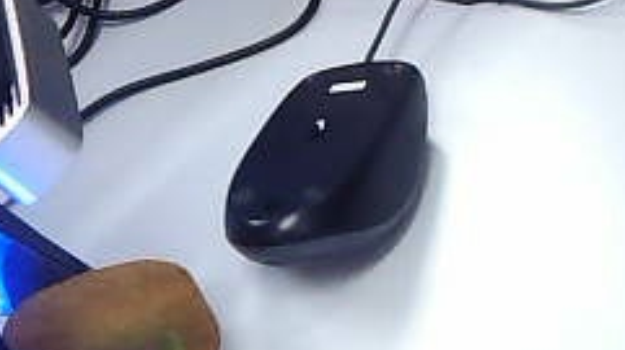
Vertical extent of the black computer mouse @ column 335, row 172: 4.5 centimetres
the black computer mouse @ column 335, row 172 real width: 6.8 centimetres
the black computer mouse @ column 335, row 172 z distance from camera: 39.5 centimetres
